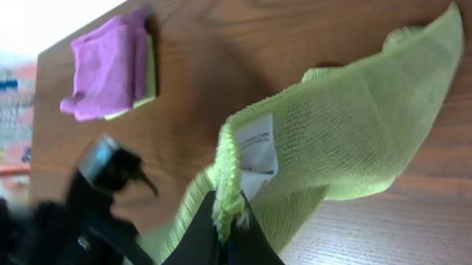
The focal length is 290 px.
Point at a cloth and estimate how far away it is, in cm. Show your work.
Pixel: (110, 49)
Edges: (102, 117), (106, 22)
Size in the image = sqrt((106 - 102)^2 + (117 - 22)^2) = 95 px
Physical size ≈ 16.2 cm
Depth = focal length * physical size / size in the image = 290 * 16.2 / 95 = 49.5 cm
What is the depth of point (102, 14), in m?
0.67
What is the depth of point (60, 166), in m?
0.72
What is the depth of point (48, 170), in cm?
76.4
